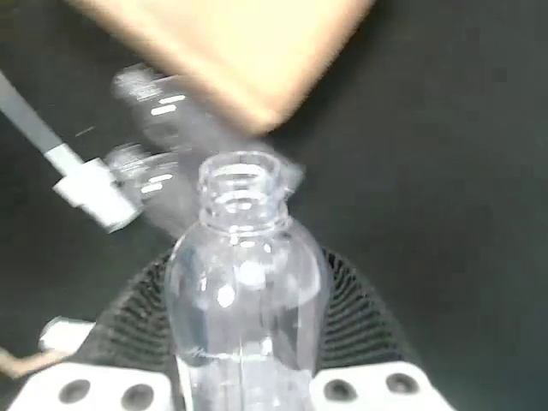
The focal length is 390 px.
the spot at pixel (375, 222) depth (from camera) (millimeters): 278
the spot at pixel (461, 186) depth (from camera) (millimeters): 285
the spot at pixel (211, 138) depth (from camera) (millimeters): 228
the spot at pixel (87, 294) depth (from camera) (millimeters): 250
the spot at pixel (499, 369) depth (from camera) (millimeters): 306
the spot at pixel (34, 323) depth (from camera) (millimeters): 247
